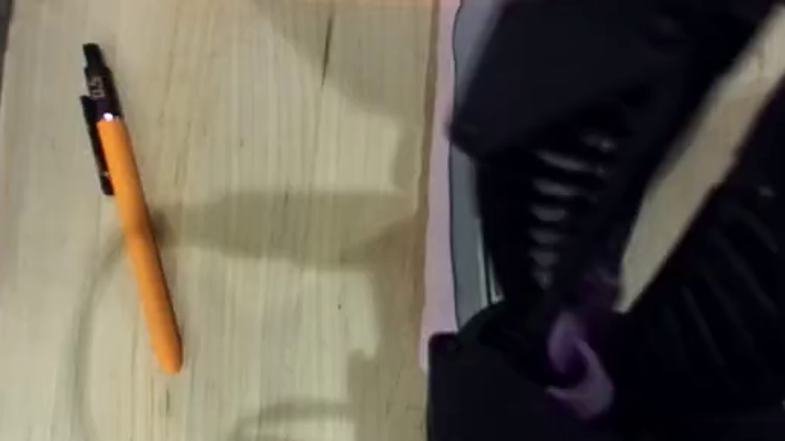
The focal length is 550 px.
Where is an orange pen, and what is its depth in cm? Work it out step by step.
Position in the image: (134, 228)
Opposite edges: (84, 44), (171, 372)
Apparent size = sqrt((171 - 84)^2 + (372 - 44)^2) = 339 px
Physical size ≈ 14.6 cm
Depth = focal length * physical size / apparent size = 550 * 14.6 / 339 = 23.7 cm
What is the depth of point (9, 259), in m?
0.243
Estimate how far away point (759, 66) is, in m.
0.274
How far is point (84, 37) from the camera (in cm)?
24.5
